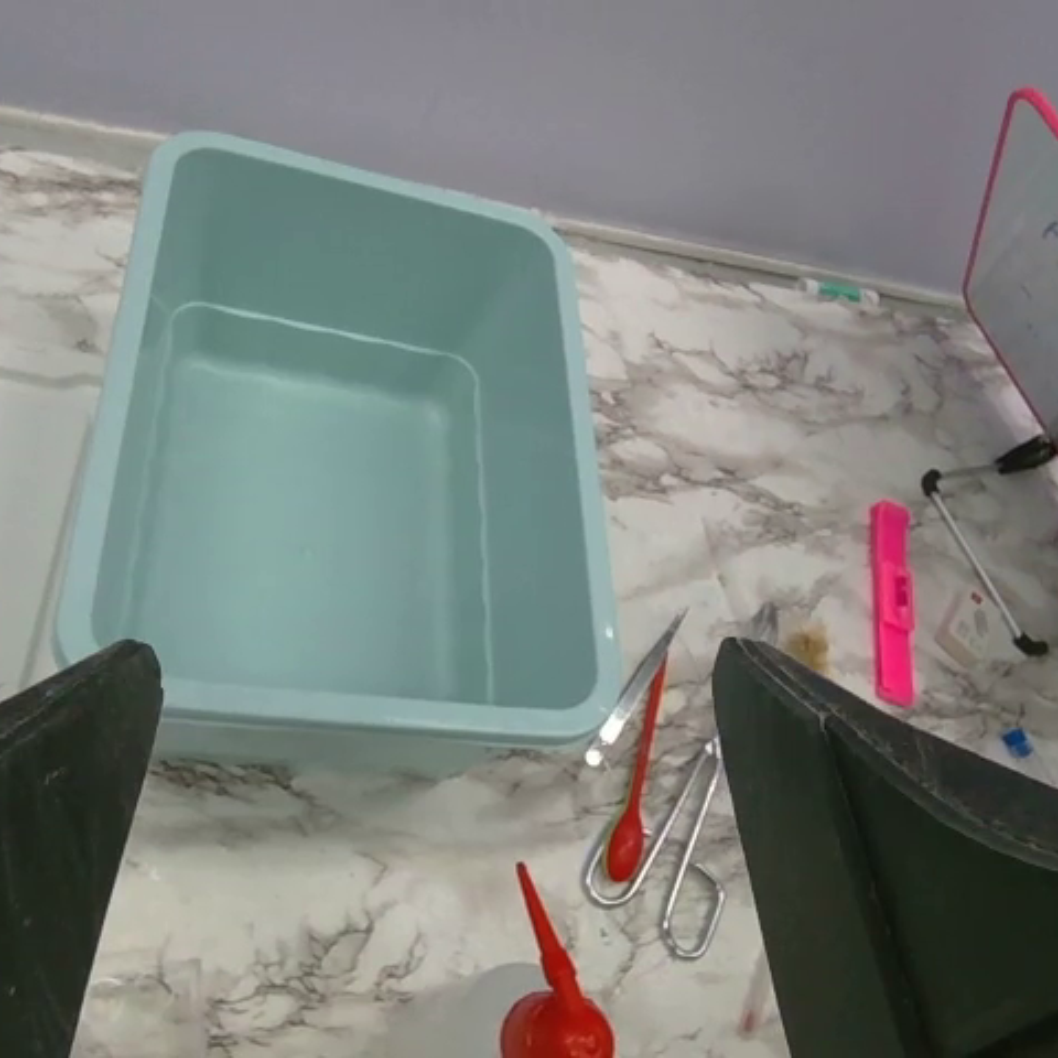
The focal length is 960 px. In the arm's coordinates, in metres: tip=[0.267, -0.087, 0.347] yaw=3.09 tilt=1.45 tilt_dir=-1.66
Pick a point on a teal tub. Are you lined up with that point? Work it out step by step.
Teal tub: at (338, 541)
Going straight down, the gripper lands at: (204, 978)
Error right in the image: about 0.037 m
Error up in the image: about 0.226 m
Image right, in the arm's axes = (cos(yaw), sin(yaw)) = (cos(3.09), sin(3.09)) = (-0.999, 0.052)
Image up, in the arm's axes = (-sin(yaw), cos(yaw)) = (-0.052, -0.999)
Move = error right * image right + error up * image up = 0.037 * (-0.999, 0.052) + 0.226 * (-0.052, -0.999) = (-0.049, -0.224) m
Goal = tip + move = (0.267, -0.087) + (-0.049, -0.224) = (0.218, -0.311) m
Distance to move = sqrt((-0.049)^2 + (-0.224)^2) = 0.229 m
Lined up (within 0.02 m)? 0.229 >= 0.02, so no
